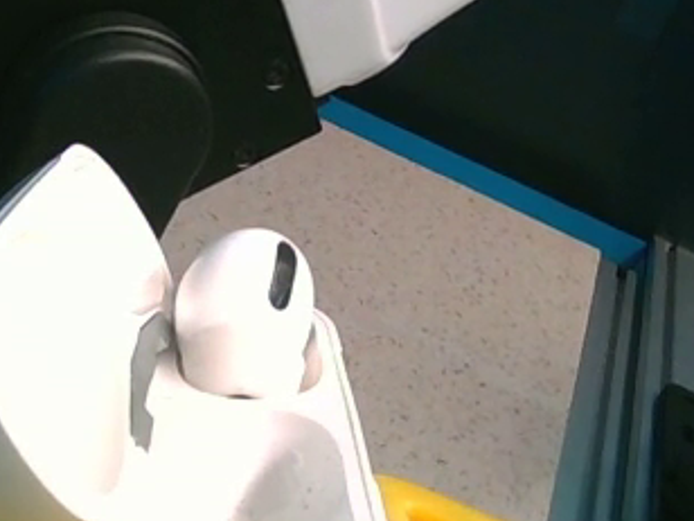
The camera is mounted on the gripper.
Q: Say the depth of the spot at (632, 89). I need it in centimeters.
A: 72 cm
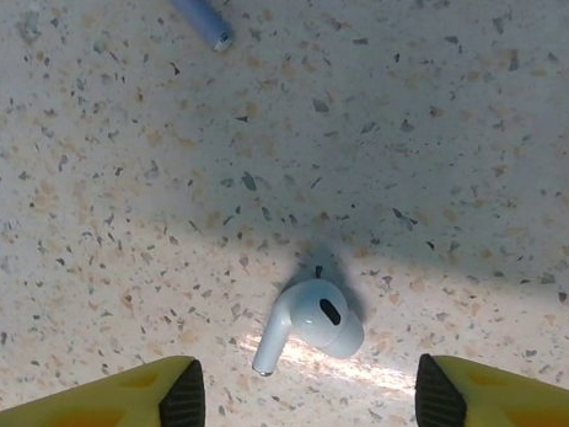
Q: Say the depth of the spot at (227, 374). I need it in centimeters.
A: 14 cm
